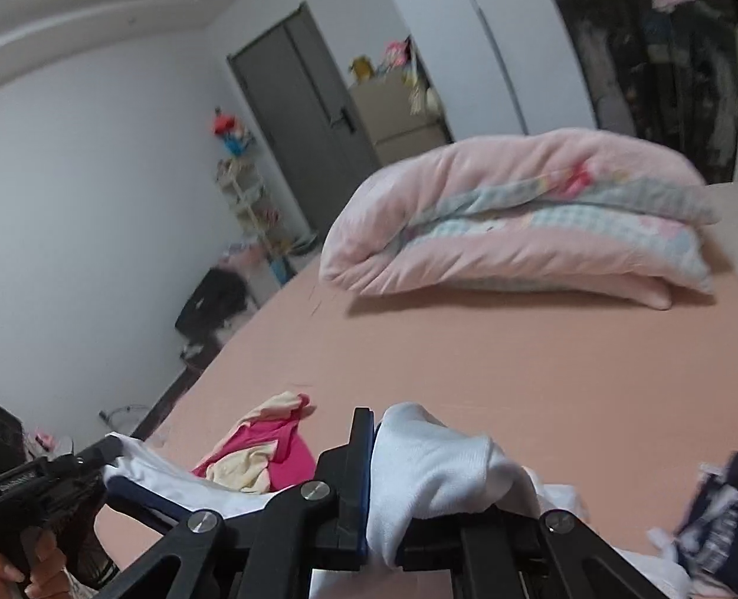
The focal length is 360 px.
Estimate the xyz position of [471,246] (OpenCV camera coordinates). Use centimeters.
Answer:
(20.9, -11.0, 72.0)

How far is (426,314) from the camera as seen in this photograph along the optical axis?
878 millimetres

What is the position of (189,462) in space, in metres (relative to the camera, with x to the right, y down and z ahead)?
(-0.439, 0.384, 0.737)

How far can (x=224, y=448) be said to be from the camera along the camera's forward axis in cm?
64.9

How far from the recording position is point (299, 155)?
268.0 cm

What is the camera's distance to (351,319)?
100.9 centimetres

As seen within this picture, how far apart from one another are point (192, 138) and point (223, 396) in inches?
82.38

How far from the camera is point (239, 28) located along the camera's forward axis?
2.152m

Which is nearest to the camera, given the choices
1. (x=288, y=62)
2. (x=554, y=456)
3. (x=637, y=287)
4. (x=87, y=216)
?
(x=554, y=456)

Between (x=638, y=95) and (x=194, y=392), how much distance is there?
2.318 metres

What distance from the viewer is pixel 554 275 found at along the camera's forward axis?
664 mm

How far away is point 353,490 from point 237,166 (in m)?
2.690

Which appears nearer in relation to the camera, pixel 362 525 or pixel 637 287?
pixel 362 525

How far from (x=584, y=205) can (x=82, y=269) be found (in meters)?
2.233

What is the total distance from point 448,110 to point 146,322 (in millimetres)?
2059

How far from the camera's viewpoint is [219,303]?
6.789 feet

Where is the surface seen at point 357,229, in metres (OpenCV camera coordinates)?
(-0.027, -0.169, 0.869)

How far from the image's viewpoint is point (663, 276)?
517 mm

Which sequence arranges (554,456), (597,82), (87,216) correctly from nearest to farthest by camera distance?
(554,456) < (597,82) < (87,216)

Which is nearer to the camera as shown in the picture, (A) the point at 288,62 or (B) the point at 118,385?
(B) the point at 118,385

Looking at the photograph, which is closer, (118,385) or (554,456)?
(554,456)

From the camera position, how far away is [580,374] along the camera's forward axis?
528 mm

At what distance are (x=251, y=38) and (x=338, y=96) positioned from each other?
92.5 centimetres
